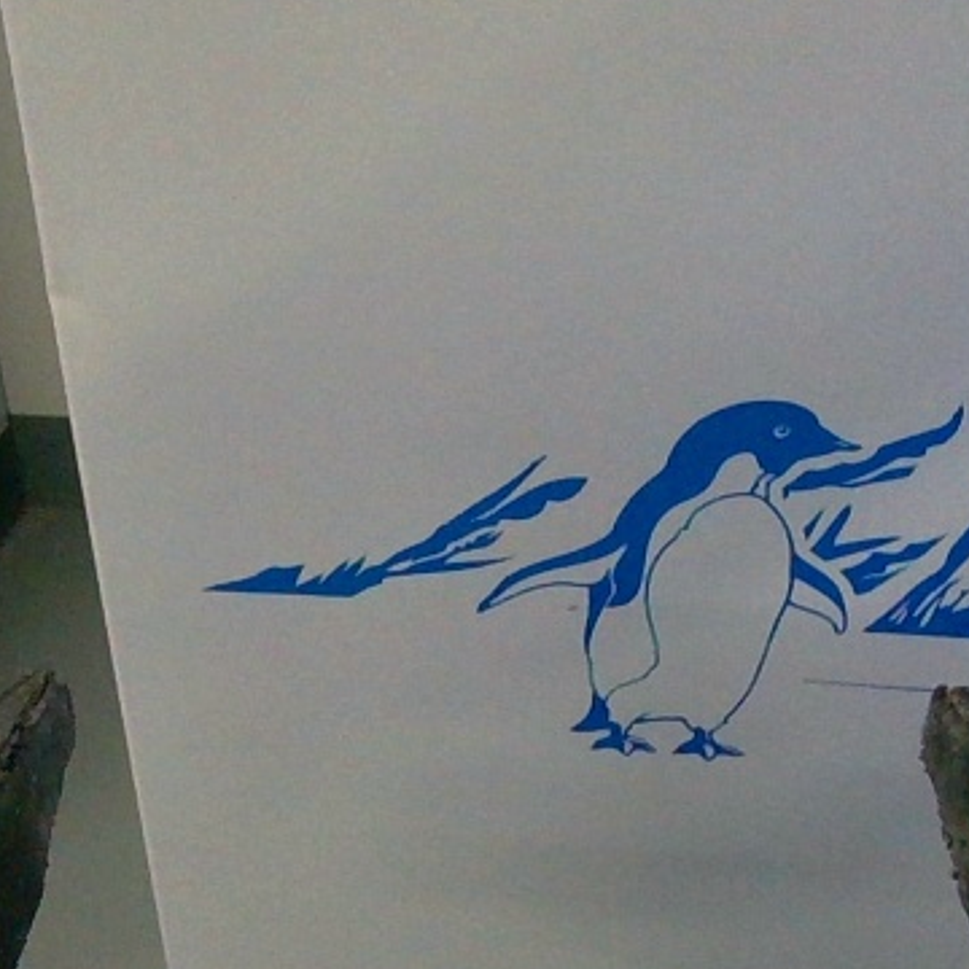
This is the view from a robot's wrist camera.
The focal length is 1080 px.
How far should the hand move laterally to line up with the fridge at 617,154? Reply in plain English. 0.04 meters to the right to line up with the fridge at 617,154.
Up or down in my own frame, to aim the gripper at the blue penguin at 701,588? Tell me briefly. You'd move down.
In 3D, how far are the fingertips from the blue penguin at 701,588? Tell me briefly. 0.23 meters away.
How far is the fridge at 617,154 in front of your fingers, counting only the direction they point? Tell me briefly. About 0.18 meters along the axis.
